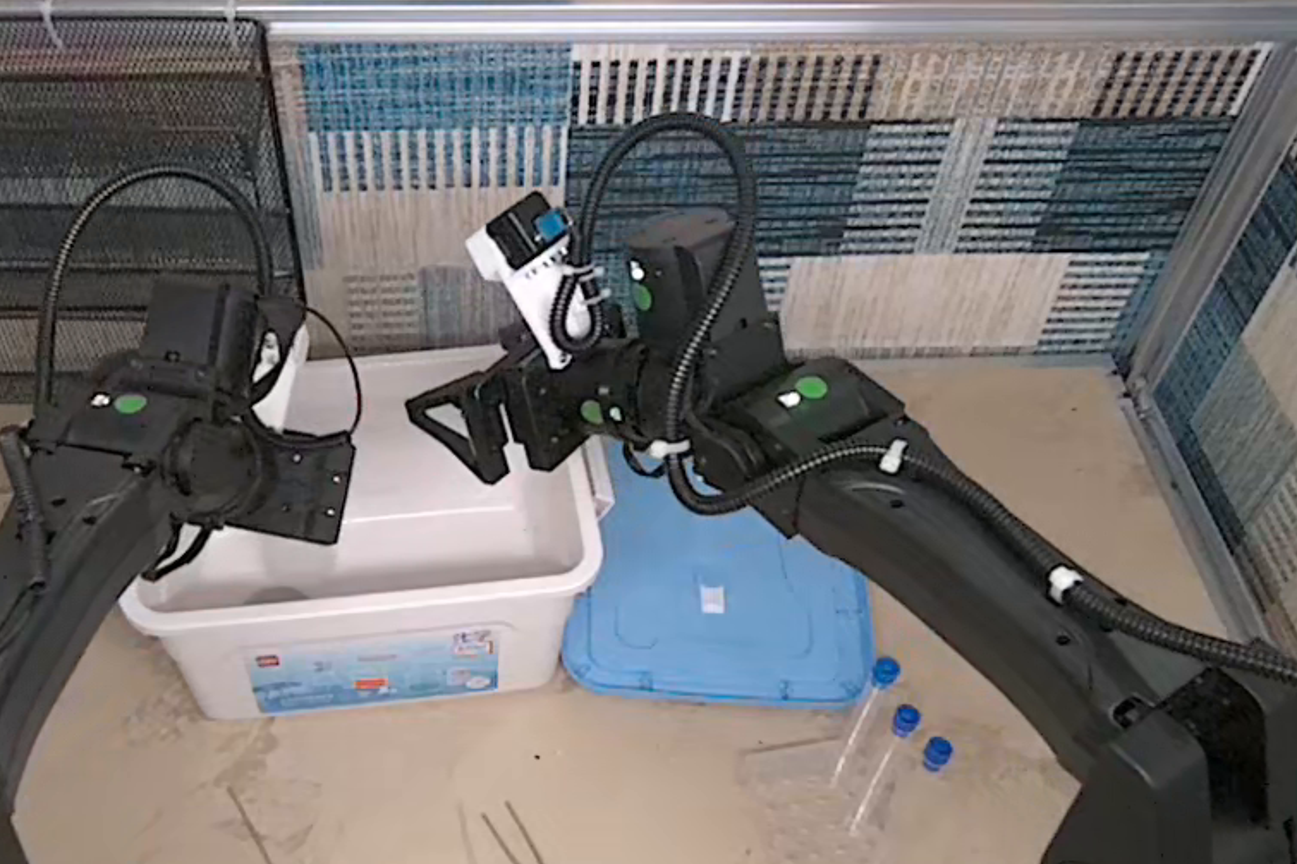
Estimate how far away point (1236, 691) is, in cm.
50.8
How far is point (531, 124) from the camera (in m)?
1.08
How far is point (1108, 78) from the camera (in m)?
1.06
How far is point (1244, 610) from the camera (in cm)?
112.6
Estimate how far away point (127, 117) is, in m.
1.05
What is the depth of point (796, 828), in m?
0.92
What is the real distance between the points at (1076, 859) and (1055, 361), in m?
0.85
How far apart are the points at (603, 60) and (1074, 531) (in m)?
0.57
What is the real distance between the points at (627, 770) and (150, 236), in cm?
61.8
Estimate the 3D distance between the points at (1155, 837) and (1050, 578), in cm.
10.7
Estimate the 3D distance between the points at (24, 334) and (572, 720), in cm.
63.6
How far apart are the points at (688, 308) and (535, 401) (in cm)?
11.2
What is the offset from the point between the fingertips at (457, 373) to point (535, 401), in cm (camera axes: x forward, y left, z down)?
-9.7, -4.5, 2.5
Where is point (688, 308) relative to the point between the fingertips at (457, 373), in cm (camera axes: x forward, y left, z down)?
-16.8, -11.9, -1.7
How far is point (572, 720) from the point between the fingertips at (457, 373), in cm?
31.2
